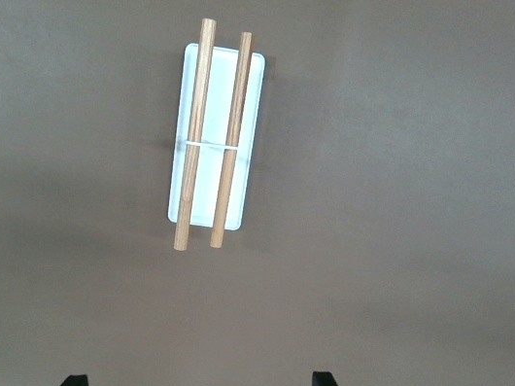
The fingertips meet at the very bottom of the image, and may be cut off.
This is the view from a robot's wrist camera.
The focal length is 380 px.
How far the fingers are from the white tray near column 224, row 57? approximately 44.3 cm
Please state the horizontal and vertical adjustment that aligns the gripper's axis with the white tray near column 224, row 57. 0.8 cm right; 26.8 cm up
